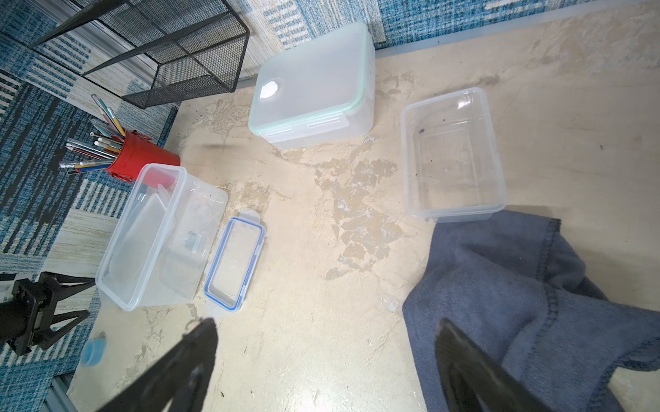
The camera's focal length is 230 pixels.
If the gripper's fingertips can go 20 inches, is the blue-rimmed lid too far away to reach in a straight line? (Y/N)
N
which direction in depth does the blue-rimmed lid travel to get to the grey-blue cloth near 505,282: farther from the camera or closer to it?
Closer
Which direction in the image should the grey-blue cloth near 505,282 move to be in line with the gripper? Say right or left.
Left
